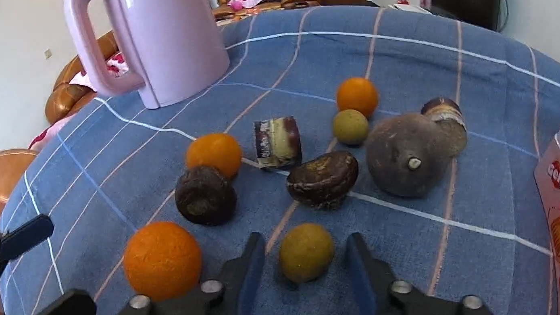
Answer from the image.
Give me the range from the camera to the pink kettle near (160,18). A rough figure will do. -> approximately 20 centimeters
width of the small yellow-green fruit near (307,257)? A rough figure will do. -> approximately 3 centimeters
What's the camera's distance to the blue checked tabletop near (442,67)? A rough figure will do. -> approximately 19 centimeters
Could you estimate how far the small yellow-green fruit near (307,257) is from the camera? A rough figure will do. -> approximately 11 centimeters
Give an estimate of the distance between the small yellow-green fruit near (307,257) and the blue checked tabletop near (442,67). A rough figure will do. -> approximately 21 centimeters
